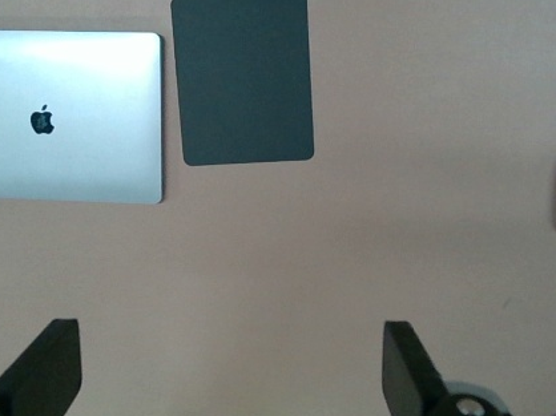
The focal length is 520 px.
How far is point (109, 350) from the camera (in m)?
0.69
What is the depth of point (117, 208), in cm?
66.3
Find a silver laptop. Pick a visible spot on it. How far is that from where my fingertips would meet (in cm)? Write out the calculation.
Where the fingertips would meet: at (231, 348), depth: about 16.4 cm
Silver laptop: at (39, 114), depth: about 64.2 cm
Forward = object depth - fingertip depth = 64.2 - 16.4 = 47.8 cm
Right of the fingertips: about -27.0 cm
Down from the fingertips: about -11.0 cm
Total distance = sqrt(forward^2 + right^2 + down^2) = sqrt(47.8^2 + (-27.0)^2 + (-11.0)^2) = 56.0 cm
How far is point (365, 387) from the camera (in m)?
0.69
